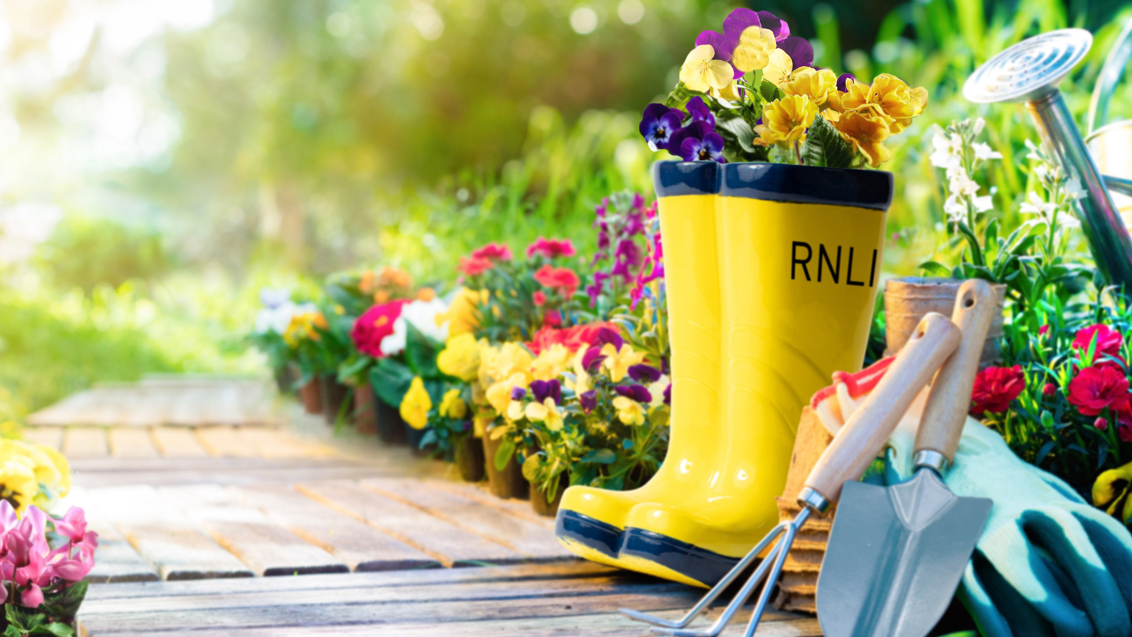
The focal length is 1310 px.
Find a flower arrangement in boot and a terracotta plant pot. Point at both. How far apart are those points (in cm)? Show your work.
Flower arrangement in boot: at (775, 103), depth: about 85.1 cm
Terracotta plant pot: at (927, 301), depth: about 94.9 cm
Difference in the image plane: about 17.8 cm
Depth difference = 94.9 - 85.1 = 9.8 cm
Distance = sqrt(difference in the image plane^2 + depth difference^2) = sqrt(17.8^2 + 9.8^2) = 20.3 cm
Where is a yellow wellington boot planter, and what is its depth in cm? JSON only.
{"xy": [755, 365], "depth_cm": 91.7}
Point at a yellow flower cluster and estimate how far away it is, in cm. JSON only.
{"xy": [841, 110], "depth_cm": 85.8}
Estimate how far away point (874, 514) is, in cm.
77.9
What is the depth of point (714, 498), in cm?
91.6
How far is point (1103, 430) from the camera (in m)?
0.96
